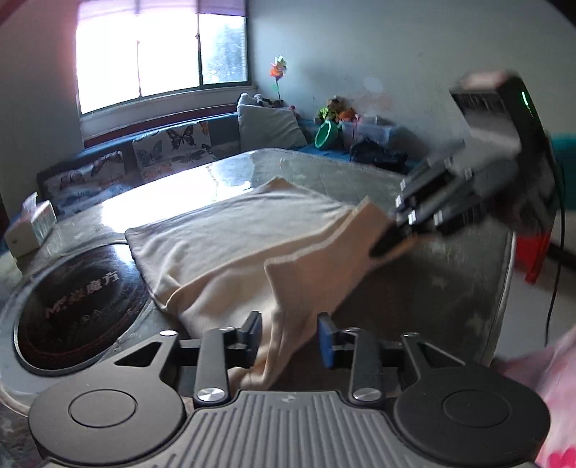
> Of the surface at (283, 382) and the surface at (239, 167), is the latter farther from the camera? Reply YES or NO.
YES
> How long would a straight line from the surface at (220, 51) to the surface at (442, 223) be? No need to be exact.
Around 3459 mm
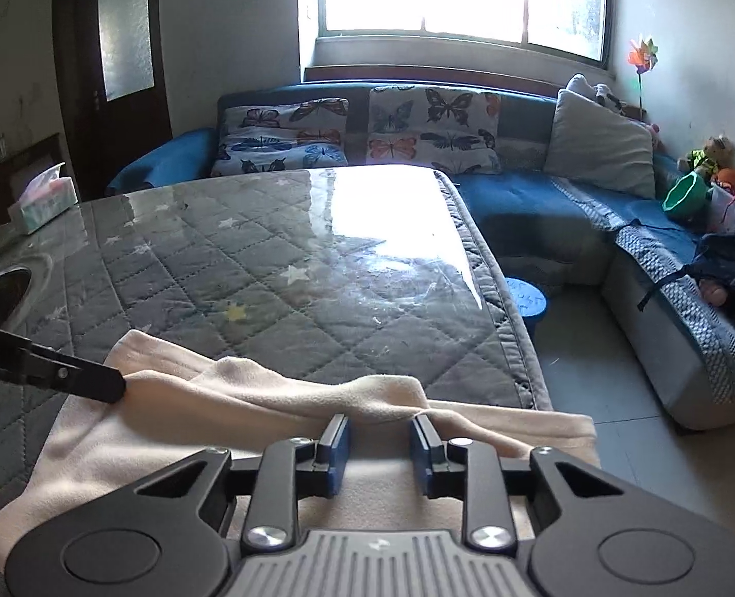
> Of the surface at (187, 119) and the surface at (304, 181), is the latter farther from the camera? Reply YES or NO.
NO
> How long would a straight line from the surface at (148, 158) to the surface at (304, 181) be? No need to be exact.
Around 1231 mm
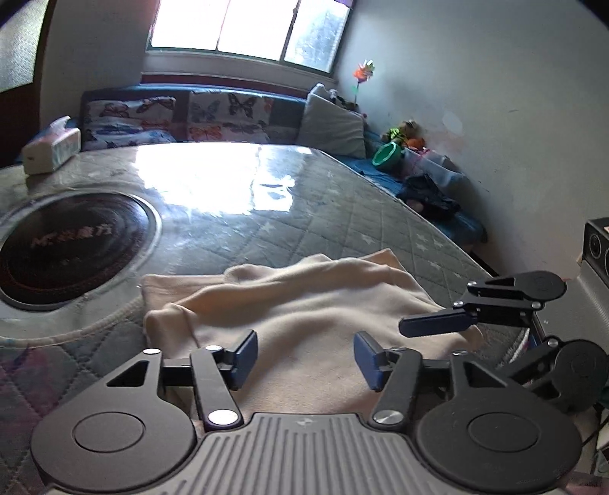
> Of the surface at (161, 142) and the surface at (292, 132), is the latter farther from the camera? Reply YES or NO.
YES
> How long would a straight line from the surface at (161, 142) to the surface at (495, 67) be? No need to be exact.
Around 2420 mm
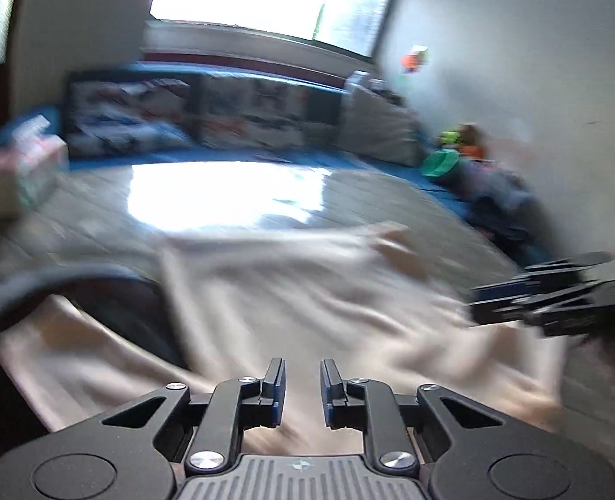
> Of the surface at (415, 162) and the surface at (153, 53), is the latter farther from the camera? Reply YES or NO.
NO
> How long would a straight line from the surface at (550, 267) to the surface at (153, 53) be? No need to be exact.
Around 2192 mm
